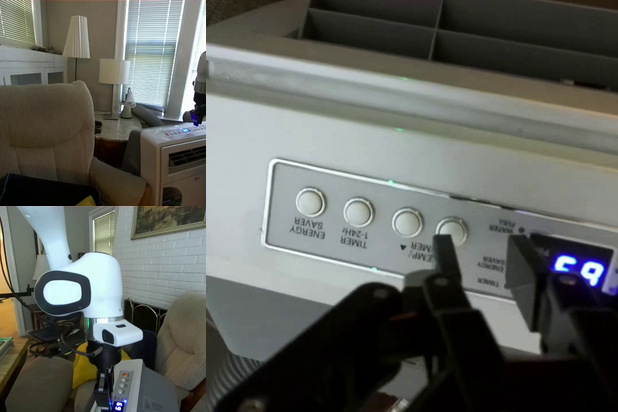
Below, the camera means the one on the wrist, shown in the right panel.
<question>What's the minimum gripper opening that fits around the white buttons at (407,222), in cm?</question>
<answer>That'd be about 1.5 centimeters.</answer>
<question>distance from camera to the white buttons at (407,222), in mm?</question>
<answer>The white buttons at (407,222) sits about 211 millimeters away.</answer>
